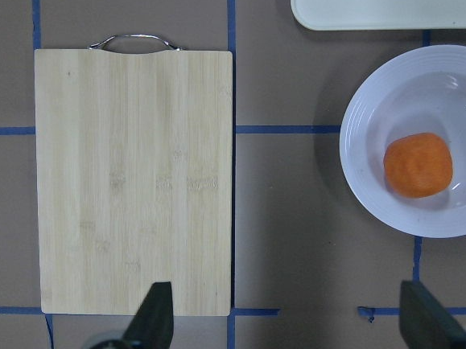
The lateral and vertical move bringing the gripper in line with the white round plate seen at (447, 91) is 0.222m to the right and 0.106m up.
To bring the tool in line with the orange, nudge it right.
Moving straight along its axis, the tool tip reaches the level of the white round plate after 0.302m.
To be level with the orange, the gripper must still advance 0.265m.
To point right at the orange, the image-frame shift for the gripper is up.
